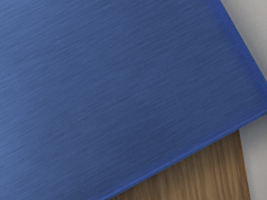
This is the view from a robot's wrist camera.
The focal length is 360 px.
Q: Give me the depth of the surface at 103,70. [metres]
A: Roughly 0.332 metres.
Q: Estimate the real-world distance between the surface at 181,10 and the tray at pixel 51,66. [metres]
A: Roughly 0.133 metres.
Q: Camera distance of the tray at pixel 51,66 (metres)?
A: Roughly 0.327 metres.
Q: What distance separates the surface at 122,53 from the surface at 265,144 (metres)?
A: Roughly 0.157 metres.
